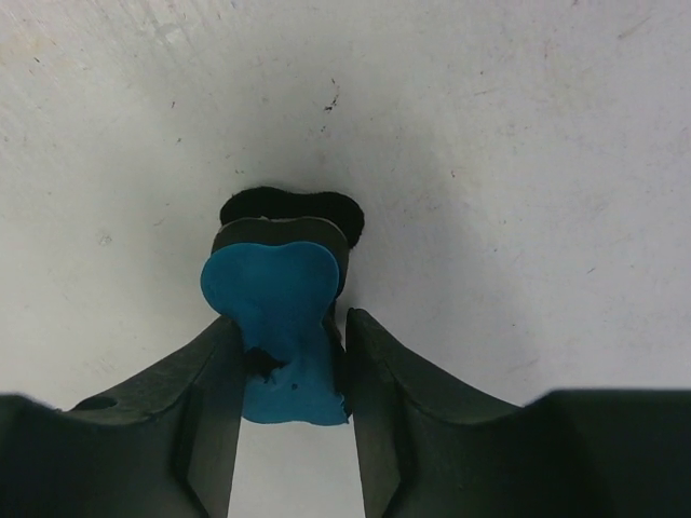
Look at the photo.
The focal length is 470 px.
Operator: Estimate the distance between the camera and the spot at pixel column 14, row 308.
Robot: 14.2 cm
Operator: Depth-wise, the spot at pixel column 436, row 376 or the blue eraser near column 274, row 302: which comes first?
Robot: The spot at pixel column 436, row 376
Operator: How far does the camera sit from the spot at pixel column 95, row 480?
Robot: 4.5 cm
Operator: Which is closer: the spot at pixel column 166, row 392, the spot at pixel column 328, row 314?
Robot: The spot at pixel column 166, row 392
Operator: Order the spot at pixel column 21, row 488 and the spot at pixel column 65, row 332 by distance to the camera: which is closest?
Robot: The spot at pixel column 21, row 488
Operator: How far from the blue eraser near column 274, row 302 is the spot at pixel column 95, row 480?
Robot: 7.1 cm
